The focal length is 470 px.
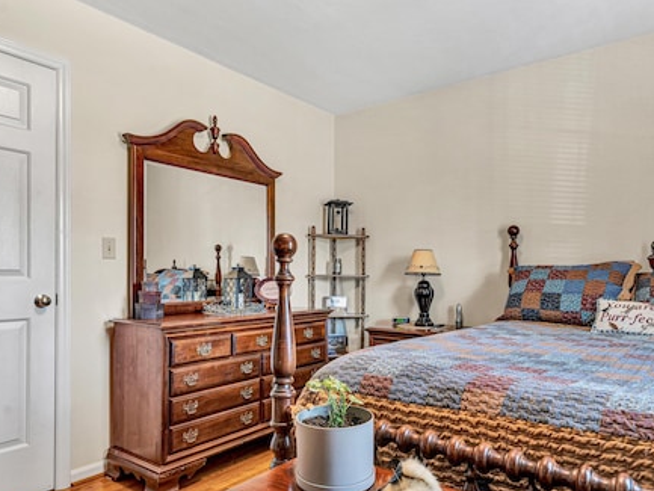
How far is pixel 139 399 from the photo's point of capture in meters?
2.31

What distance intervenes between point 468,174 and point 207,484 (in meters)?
2.65

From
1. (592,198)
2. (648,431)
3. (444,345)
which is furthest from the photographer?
(592,198)

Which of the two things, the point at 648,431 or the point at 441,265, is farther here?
the point at 441,265

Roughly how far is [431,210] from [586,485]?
2876mm

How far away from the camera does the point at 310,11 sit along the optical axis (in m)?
2.59

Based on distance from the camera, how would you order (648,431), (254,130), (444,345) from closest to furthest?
(648,431), (444,345), (254,130)

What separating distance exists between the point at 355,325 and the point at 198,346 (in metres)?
1.85

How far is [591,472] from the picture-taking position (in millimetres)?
868

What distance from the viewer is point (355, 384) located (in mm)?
1367

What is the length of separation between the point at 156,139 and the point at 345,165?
183 cm

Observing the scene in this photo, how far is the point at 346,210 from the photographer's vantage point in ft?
13.3

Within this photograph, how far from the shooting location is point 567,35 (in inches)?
111

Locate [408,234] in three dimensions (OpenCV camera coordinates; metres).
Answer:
(0.66, -0.08, 3.74)

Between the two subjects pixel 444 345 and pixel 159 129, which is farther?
pixel 159 129

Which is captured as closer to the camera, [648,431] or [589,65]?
[648,431]

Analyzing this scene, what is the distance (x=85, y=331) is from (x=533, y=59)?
320cm

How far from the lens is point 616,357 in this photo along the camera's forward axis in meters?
1.56

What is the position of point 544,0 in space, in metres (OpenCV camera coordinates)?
(1.13, -1.26, 2.47)

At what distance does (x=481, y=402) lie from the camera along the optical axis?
114 cm

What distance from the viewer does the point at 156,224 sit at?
8.98 ft

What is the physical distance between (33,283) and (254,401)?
49.9 inches

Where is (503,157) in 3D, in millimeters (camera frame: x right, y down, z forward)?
(1253, -613, 3305)
